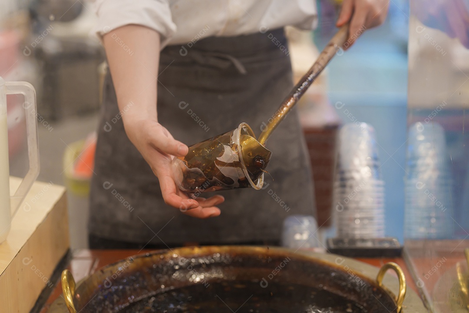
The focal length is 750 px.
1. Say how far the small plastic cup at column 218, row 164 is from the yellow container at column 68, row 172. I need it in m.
0.94 m.
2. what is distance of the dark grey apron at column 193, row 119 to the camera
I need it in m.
1.34 m.
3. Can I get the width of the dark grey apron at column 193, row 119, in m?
0.45 m.
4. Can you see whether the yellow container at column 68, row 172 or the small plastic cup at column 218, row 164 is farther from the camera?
The yellow container.
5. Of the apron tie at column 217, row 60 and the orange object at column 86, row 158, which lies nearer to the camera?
The apron tie.
